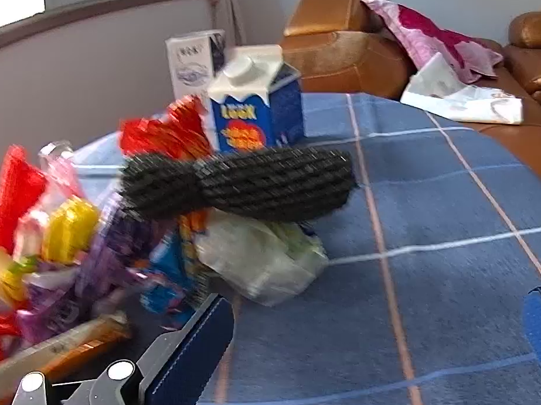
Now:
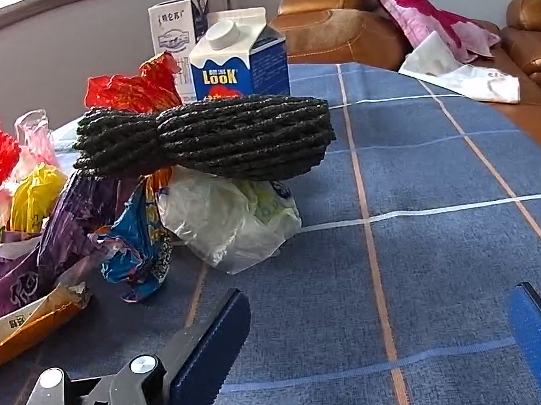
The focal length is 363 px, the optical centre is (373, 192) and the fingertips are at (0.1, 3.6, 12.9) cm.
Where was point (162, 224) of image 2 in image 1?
[199, 260]
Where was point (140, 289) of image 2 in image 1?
[178, 318]
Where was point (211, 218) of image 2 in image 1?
[247, 256]
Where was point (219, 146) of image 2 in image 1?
[255, 194]
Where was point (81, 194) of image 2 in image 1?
[119, 231]
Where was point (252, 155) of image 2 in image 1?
[285, 202]
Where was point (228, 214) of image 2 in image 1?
[261, 252]
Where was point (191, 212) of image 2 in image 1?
[229, 251]
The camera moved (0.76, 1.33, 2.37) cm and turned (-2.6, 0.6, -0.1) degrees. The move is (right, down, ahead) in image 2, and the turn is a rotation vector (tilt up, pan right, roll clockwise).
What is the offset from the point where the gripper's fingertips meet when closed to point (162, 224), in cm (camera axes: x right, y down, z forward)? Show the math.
Match in image 1: (199, 260)
Lens distortion: too large to triangulate
Depth by eye ≈ 16.4 cm
Right of the camera ≈ -11.0 cm
Down from the camera ≈ 1.6 cm
From the fingertips = (right, down, depth) − fingertips = (-11.0, 1.6, 16.4) − (0.1, 3.6, 12.9) = (-11.1, -2.0, 3.5) cm
Is that point where the fingertips would close? no
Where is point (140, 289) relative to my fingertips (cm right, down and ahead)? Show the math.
Match in image 1: (178, 318)
Lens distortion: too large to triangulate
Depth by eye ≈ 14.9 cm
Right of the camera ≈ -11.6 cm
Down from the camera ≈ 4.9 cm
From the fingertips = (right, down, depth) − fingertips = (-11.6, 4.9, 14.9) − (0.1, 3.6, 12.9) = (-11.7, 1.3, 2.0) cm
Is that point where the fingertips would close? no
